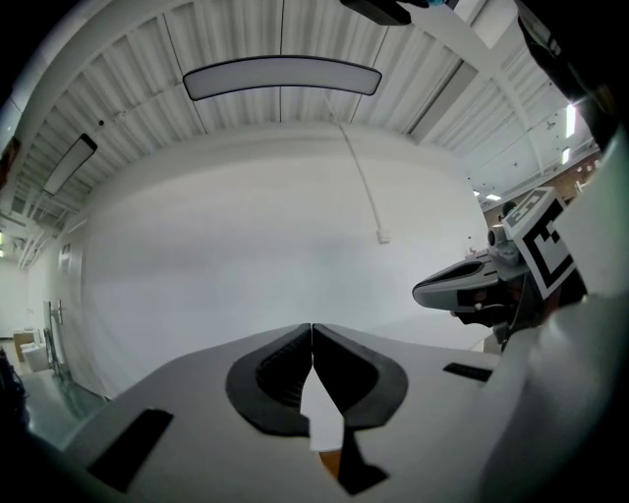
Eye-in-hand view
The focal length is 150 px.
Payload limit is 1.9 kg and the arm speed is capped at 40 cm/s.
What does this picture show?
A fisheye view from a gripper camera shows dark fingertips in front of a plain white wall, with a ribbed ceiling above and another robotic device with a black-and-white marker on the right.
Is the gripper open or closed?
The gripper is closed, with its fingertips touching.
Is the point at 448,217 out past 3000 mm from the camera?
no
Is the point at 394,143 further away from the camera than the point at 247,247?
yes
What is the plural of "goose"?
Geese
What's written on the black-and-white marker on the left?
The black-and-white marker is on the right, and it has a blocky pattern rather than writing.
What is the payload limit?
1.9 kg
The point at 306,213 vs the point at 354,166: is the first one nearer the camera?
yes
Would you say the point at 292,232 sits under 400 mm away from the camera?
no
